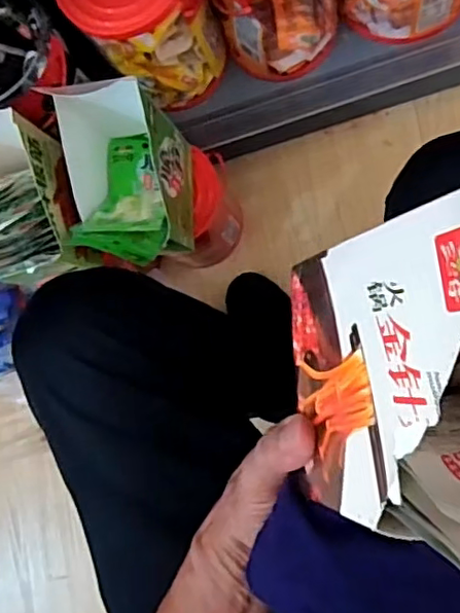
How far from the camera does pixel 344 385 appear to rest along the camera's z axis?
23.9cm

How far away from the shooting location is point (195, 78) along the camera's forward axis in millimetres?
680

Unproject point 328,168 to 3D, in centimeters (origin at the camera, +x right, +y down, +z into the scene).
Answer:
(14.2, -19.9, 86.9)

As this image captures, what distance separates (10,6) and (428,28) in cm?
44.6

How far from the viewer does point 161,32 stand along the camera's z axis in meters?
0.579

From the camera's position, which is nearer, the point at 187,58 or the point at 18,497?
the point at 187,58

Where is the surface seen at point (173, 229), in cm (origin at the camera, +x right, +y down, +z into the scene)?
(-5.7, -7.8, 62.1)

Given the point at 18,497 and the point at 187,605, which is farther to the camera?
the point at 18,497

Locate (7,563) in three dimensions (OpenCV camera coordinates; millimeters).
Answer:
(-317, 367, 891)

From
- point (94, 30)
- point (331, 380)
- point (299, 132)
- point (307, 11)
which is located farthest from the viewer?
point (299, 132)

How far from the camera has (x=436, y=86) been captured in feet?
2.642

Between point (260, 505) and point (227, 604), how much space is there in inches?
2.66

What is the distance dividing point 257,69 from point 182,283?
1.106 ft

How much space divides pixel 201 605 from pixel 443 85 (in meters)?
0.725

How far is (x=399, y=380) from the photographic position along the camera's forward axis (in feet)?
0.677

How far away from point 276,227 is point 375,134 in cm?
19.5

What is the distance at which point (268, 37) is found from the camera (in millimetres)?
661

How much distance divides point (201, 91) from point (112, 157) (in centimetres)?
13.4

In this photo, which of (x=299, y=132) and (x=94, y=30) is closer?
(x=94, y=30)

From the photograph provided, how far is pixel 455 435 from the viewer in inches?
8.73

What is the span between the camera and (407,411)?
0.201m

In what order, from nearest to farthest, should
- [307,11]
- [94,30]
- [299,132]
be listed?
1. [94,30]
2. [307,11]
3. [299,132]

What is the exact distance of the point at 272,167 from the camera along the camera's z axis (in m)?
0.874
